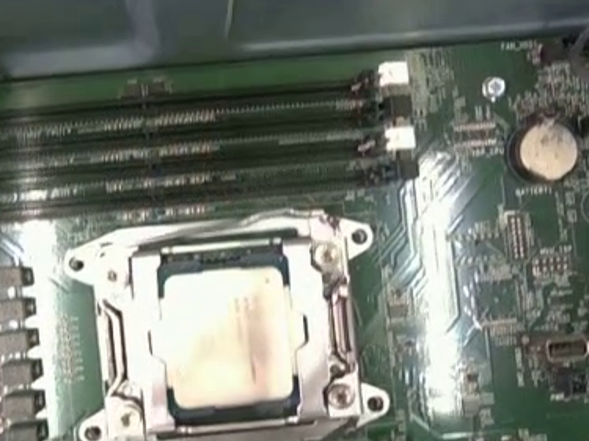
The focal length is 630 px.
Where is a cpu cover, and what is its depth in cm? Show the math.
Position in the image: (137, 275)
Endpoints: (99, 347), (352, 323)
Apparent size = sqrt((352 - 99)^2 + (347 - 323)^2) = 254 px
Actual size ≈ 8.2 cm
Depth = focal length * actual size / apparent size = 630 * 8.2 / 254 = 20.3 cm
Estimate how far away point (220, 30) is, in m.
0.19
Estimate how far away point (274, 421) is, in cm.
20.1
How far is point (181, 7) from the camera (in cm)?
16.9
